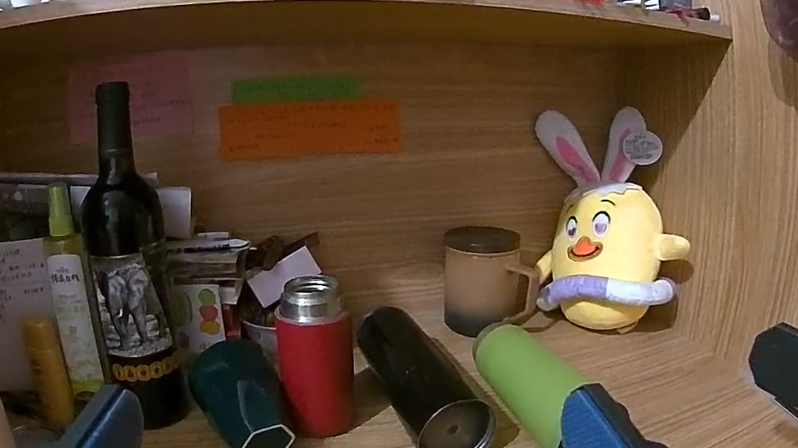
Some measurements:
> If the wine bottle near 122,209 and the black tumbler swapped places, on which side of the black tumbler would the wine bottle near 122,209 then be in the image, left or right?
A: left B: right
B
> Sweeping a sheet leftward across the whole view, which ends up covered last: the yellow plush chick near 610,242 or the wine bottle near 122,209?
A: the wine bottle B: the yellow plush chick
A
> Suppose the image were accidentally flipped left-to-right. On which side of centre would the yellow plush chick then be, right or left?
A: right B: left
B
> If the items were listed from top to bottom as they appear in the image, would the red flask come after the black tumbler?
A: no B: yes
A
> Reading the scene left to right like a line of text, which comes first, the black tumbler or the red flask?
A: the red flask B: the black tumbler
A
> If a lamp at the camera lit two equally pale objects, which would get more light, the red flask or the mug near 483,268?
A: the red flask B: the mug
A
